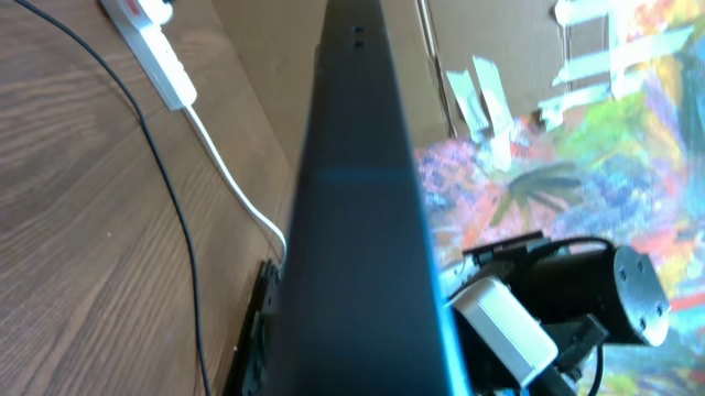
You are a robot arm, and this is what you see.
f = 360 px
closer to viewer point 25,22 vs point 625,239:
Point 25,22
closer to viewer point 556,281 vs point 111,356:
Point 556,281
closer to viewer point 665,343 vs point 198,15:
Point 198,15
